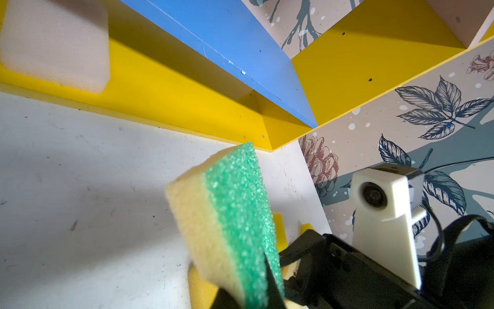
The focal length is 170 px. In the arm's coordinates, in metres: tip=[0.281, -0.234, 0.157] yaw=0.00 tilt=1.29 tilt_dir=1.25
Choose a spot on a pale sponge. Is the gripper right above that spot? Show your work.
Pale sponge: at (54, 34)
Going straight down, the gripper lands at: (133, 274)
Gap right in the picture ~ -0.151 m
Gap up in the picture ~ 0.166 m
Picture right, in the arm's axes = (cos(yaw), sin(yaw)) = (cos(0.00), sin(0.00)) = (1.000, 0.000)
Picture up, in the arm's axes = (-sin(yaw), cos(yaw)) = (0.000, 1.000)
Move = gap right * picture right + gap up * picture up = -0.151 * (1.000, 0.000) + 0.166 * (0.000, 1.000) = (-0.151, 0.166) m
Target = tip + move = (0.281, -0.234) + (-0.151, 0.166) = (0.130, -0.068) m
Distance to move = sqrt((-0.151)**2 + 0.166**2) = 0.224 m
Lined up (within 0.02 m)? 0.224 >= 0.02, so no
